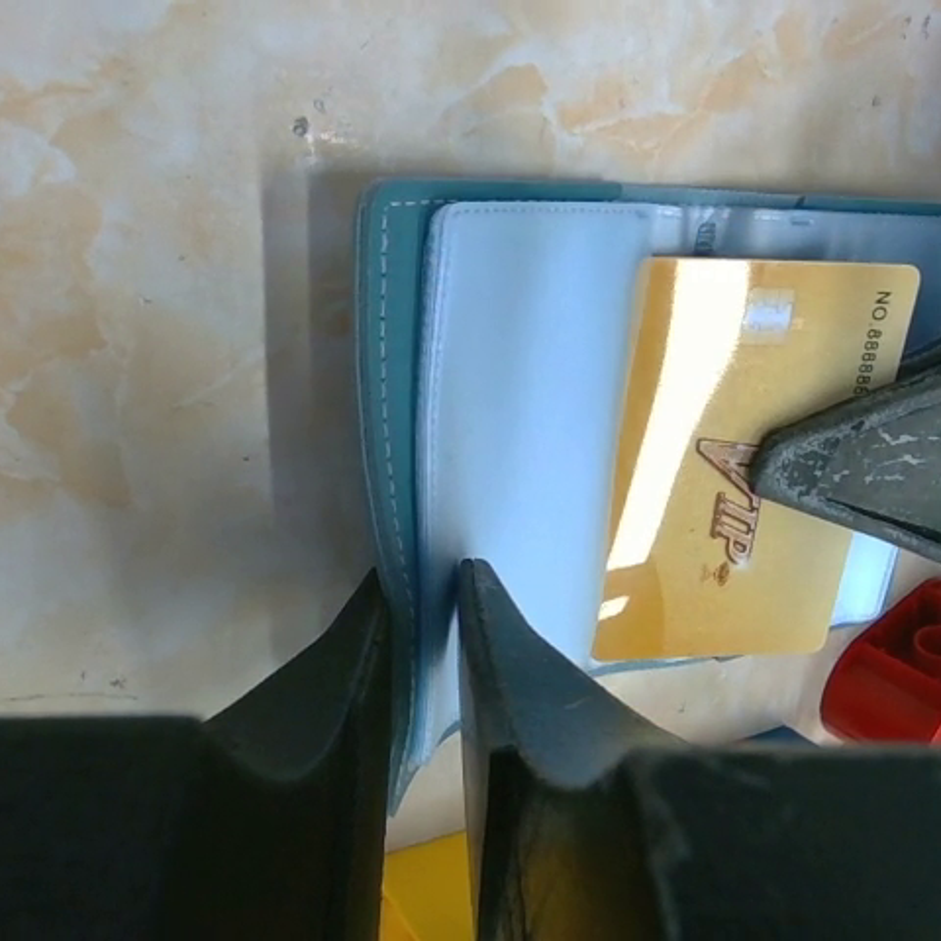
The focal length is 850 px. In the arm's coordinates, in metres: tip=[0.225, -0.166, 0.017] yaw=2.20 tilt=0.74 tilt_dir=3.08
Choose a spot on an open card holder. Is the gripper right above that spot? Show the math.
Open card holder: pixel (506, 375)
Going straight down, the gripper lands at: (410, 566)
Gap right in the picture ≈ 0.011 m
Gap up in the picture ≈ 0.036 m
Picture right, in the arm's axes = (cos(yaw), sin(yaw)) = (cos(2.20), sin(2.20)) = (-0.589, 0.808)
Picture up, in the arm's axes = (-sin(yaw), cos(yaw)) = (-0.808, -0.589)
Move = gap right · picture right + gap up · picture up = 0.011 · (-0.589, 0.808) + 0.036 · (-0.808, -0.589) = (-0.036, -0.012) m
Goal = tip + move = (0.225, -0.166) + (-0.036, -0.012) = (0.189, -0.178) m
Length of the move = √((-0.036)² + (-0.012)²) = 0.038 m
Lined up (within 0.02 m)? 0.038 ≥ 0.02, so no
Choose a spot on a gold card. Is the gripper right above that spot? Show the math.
Gold card: pixel (736, 467)
Going straight down, the gripper lands at: (410, 566)
Gap right in the picture ≈ 0.064 m
Gap up in the picture ≈ 0.013 m
Picture right, in the arm's axes = (cos(yaw), sin(yaw)) = (cos(2.20), sin(2.20)) = (-0.589, 0.808)
Picture up, in the arm's axes = (-sin(yaw), cos(yaw)) = (-0.808, -0.589)
Move = gap right · picture right + gap up · picture up = 0.064 · (-0.589, 0.808) + 0.013 · (-0.808, -0.589) = (-0.048, 0.044) m
Goal = tip + move = (0.225, -0.166) + (-0.048, 0.044) = (0.177, -0.122) m
Length of the move = √((-0.048)² + 0.044²) = 0.065 m
Lined up (within 0.02 m)? 0.065 ≥ 0.02, so no
